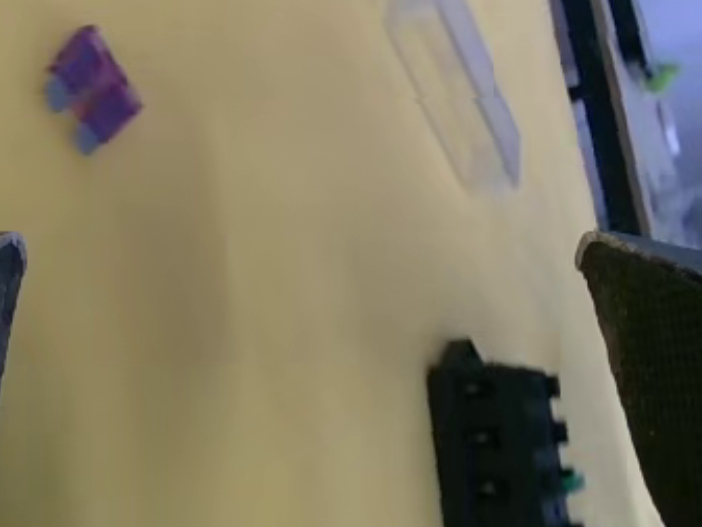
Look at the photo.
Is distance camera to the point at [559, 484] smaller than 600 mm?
Yes

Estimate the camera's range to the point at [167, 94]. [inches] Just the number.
6.8

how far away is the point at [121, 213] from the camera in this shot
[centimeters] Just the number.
15.1

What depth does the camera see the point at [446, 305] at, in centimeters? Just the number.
31.7

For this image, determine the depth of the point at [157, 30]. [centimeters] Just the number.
17.5

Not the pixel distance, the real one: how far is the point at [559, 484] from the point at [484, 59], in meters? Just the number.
0.180

